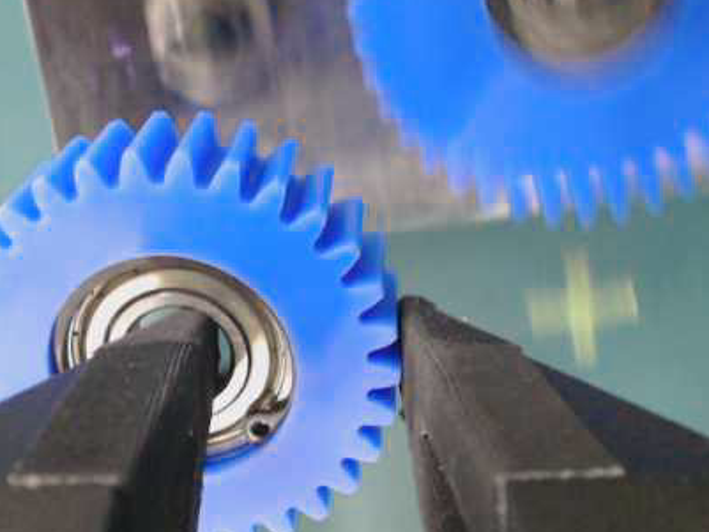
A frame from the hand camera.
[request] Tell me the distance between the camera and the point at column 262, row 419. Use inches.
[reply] approximately 6.8 in
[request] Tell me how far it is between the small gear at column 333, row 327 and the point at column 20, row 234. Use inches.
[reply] approximately 1.9 in
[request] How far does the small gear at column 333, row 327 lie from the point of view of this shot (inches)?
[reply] approximately 6.6 in
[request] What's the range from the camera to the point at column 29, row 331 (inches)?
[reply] approximately 6.6 in
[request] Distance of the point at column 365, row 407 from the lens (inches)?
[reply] approximately 6.7 in
